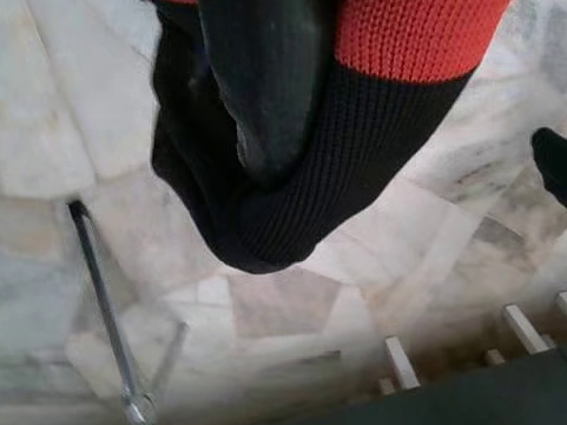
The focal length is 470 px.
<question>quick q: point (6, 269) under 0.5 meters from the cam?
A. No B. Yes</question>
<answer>A</answer>
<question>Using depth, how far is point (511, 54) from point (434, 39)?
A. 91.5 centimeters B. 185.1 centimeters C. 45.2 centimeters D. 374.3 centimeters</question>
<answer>A</answer>
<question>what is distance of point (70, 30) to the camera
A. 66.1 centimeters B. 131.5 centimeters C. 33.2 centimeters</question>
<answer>A</answer>
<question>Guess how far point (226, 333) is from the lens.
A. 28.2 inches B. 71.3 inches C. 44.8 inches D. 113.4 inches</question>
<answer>C</answer>
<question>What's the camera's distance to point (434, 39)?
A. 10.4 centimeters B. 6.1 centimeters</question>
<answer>B</answer>
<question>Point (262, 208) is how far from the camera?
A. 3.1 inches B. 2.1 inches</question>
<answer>A</answer>
